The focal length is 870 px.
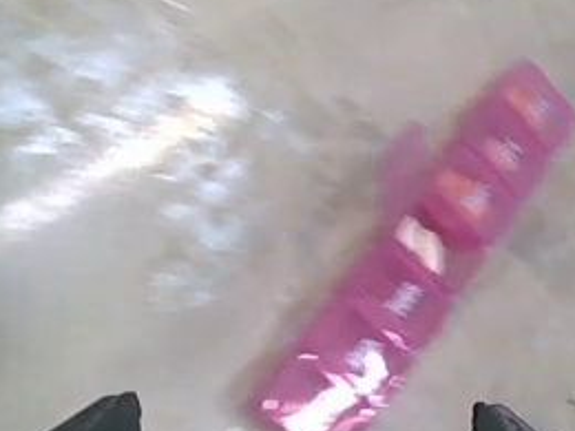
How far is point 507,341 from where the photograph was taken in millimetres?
377

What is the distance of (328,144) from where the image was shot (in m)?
0.36

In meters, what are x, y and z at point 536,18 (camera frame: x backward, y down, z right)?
(-0.421, -0.096, 0.122)

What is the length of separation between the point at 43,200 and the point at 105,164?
0.03 meters

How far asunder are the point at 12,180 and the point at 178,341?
8.1 cm

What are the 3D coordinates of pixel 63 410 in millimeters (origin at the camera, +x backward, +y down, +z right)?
(-299, 67, -77)

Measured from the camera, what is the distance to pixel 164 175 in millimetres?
331

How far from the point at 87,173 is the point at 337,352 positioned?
0.367ft

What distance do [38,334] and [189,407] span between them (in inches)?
2.34

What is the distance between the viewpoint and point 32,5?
325 mm

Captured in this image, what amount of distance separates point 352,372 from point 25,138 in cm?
14.5

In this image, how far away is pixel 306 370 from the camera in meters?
0.31

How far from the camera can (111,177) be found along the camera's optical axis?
32.3 centimetres

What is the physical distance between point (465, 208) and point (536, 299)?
0.210 ft

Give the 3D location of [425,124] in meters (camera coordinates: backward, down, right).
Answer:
(-0.382, -0.040, 0.062)

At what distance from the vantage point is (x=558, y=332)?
1.277ft

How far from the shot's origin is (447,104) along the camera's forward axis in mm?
390

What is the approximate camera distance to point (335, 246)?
35.3cm
